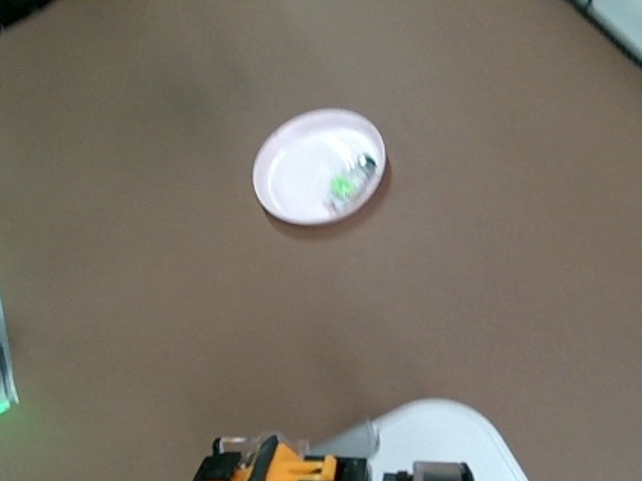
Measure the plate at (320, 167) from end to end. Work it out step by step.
Physical size ≈ 18.1 cm
Opposite edges: (253, 167), (383, 167)
Size in pixels = 383 − 253 = 130 px
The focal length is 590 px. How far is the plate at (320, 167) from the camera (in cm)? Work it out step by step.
Depth = focal length × physical size ÷ size in pixels = 590 × 18.1 ÷ 130 = 82.1 cm
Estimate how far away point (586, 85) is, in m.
0.77
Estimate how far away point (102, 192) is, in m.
0.87
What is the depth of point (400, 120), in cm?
81.2
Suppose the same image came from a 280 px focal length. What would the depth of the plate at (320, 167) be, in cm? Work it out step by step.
Depth = focal length × physical size ÷ size in pixels = 280 × 18.1 ÷ 130 = 39.0 cm
